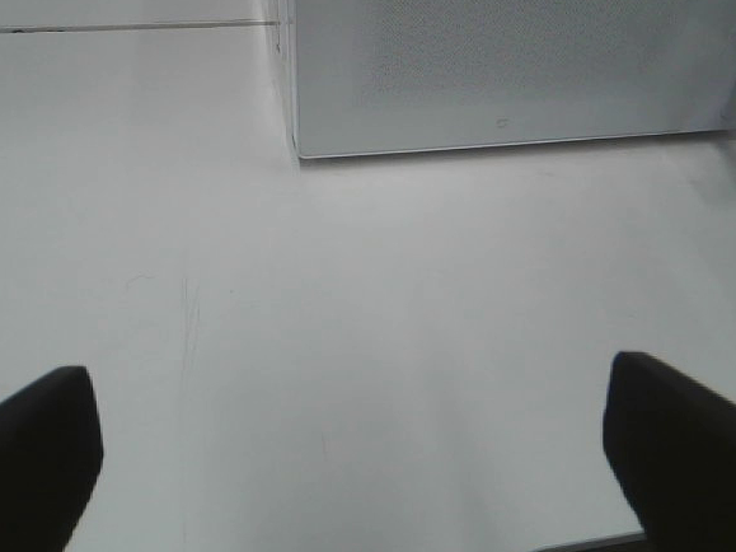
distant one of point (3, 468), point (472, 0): point (472, 0)
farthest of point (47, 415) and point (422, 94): point (422, 94)
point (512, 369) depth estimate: 16.3 inches
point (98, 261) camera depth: 17.9 inches
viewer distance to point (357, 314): 17.2 inches
